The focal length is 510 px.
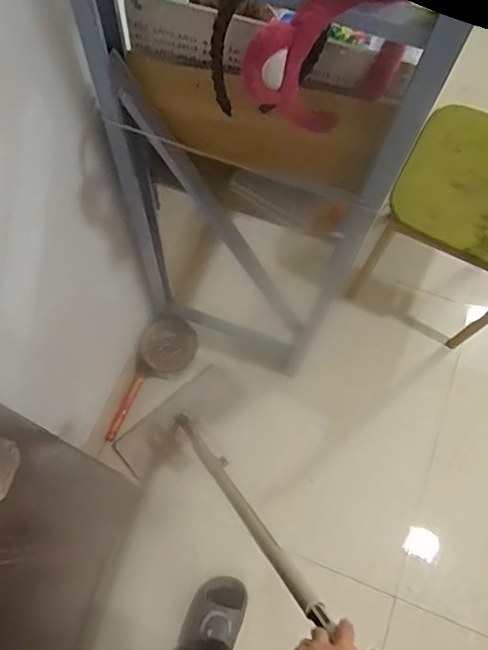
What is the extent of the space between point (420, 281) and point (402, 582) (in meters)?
0.805

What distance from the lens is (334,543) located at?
124.9 centimetres

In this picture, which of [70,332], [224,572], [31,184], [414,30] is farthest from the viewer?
[224,572]

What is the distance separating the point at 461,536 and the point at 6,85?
133.8 centimetres

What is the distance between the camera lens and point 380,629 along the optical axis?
46.51 inches

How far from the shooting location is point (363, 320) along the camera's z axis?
55.65 inches

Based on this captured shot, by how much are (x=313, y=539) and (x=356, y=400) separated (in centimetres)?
36.8

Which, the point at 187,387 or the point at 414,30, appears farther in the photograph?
the point at 187,387

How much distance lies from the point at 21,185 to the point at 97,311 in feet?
1.272

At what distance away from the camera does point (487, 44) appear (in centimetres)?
208.5

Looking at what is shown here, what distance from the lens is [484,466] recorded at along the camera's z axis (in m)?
1.346

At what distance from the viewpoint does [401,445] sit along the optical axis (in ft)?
4.413

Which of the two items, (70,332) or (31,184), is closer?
(31,184)

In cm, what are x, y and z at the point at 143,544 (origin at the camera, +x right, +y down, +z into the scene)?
(-24.7, 54.0, 122.9)

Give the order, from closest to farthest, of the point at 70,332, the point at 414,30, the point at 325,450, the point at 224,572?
the point at 414,30 < the point at 70,332 < the point at 224,572 < the point at 325,450

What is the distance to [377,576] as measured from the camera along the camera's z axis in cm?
123.2

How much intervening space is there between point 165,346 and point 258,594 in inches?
24.96

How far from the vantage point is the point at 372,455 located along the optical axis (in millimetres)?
1327

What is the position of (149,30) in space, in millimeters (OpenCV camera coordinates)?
(-113, -352, 618)

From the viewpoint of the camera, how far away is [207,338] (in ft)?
4.623

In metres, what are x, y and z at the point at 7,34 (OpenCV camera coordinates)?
(-0.236, -0.290, 0.509)

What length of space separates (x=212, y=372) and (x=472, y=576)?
813 millimetres
